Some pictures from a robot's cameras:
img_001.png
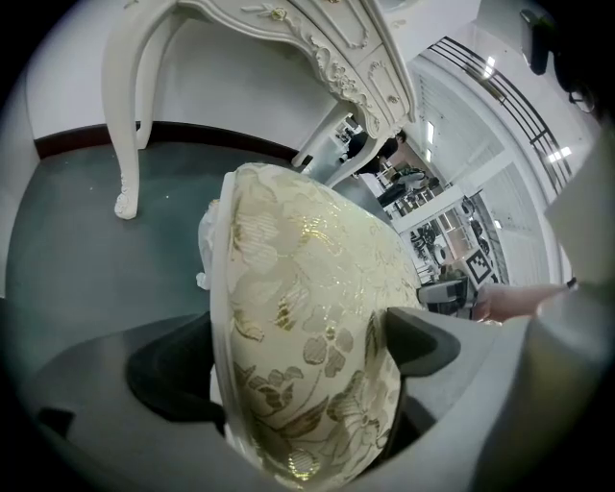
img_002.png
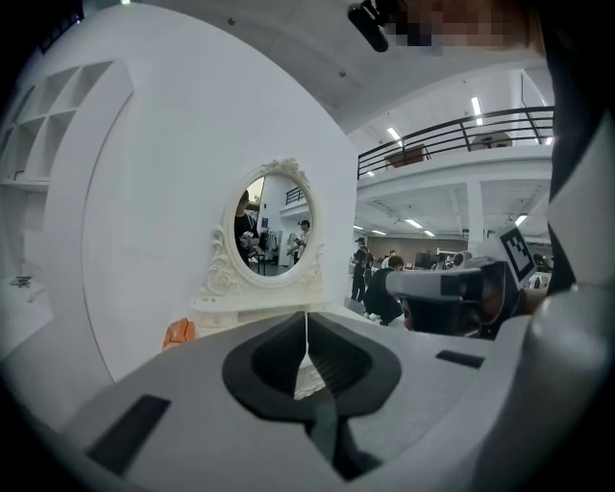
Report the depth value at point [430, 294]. 9.9 cm.
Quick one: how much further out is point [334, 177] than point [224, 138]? 39.0 cm.
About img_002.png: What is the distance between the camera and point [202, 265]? 57.5 cm.
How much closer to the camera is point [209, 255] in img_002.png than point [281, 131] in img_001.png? 18.1 cm.
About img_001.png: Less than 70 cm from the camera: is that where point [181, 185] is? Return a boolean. True
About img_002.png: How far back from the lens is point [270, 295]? 75.6 cm.
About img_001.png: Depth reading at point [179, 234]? 37.6 cm.
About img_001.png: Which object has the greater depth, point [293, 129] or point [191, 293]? Point [293, 129].
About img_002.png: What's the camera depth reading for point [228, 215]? 61.3 cm.
